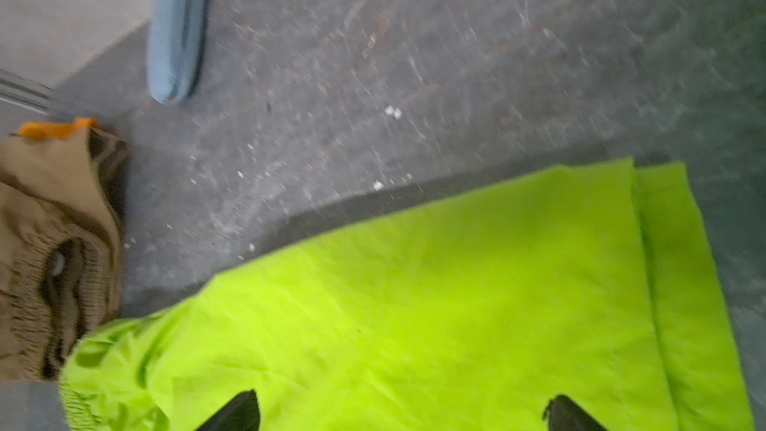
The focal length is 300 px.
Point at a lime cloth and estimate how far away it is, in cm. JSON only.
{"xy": [406, 334], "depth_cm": 17.0}
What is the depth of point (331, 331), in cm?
18.1
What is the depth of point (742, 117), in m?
0.143
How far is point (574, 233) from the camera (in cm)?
14.8
